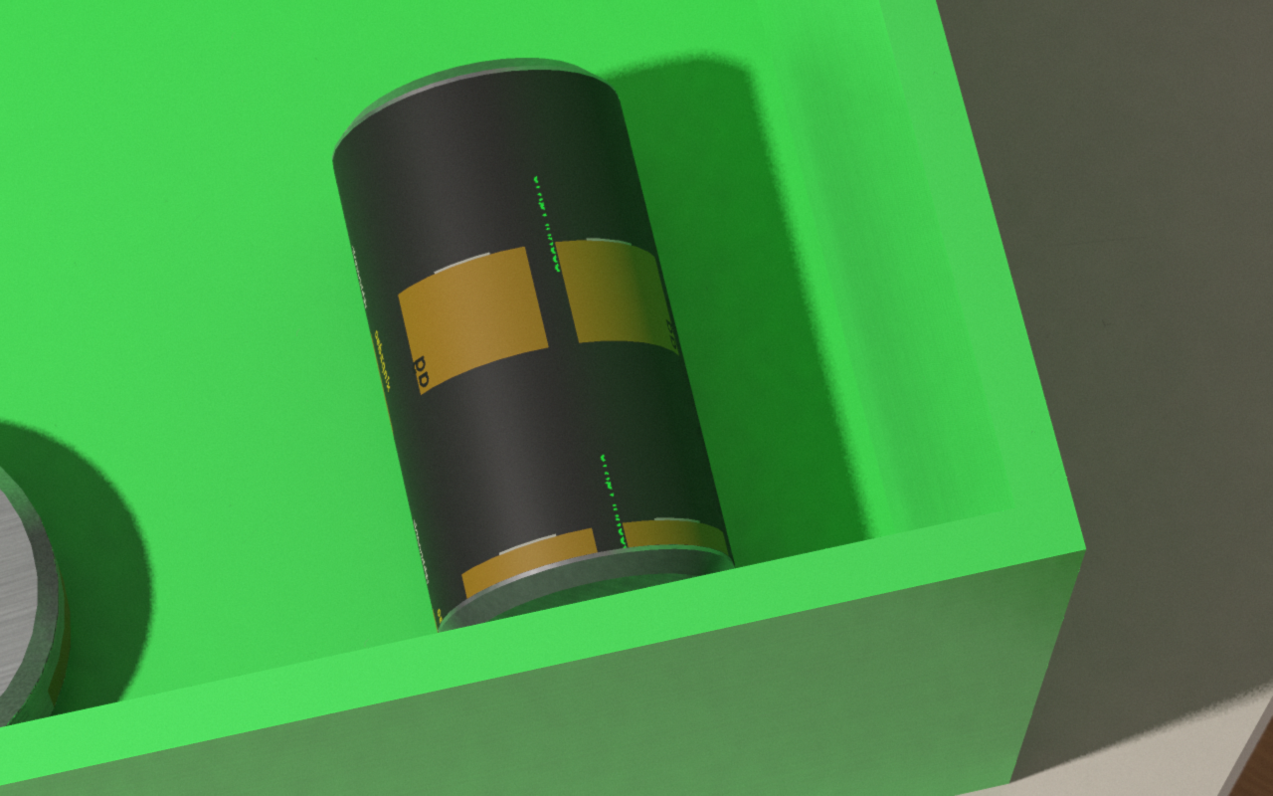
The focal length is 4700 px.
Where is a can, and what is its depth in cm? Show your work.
Location: (525, 341)
Edges: (378, 366), (668, 301)
Size in the image = √((668 − 378)² + (366 − 301)²) = 297 px
Real size ≈ 6.5 cm
Distance = focal length × real size ÷ size in the image = 4700 × 6.5 ÷ 297 = 102.9 cm
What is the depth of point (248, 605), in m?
1.053
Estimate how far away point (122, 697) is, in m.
1.045
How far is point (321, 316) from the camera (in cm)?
107.6
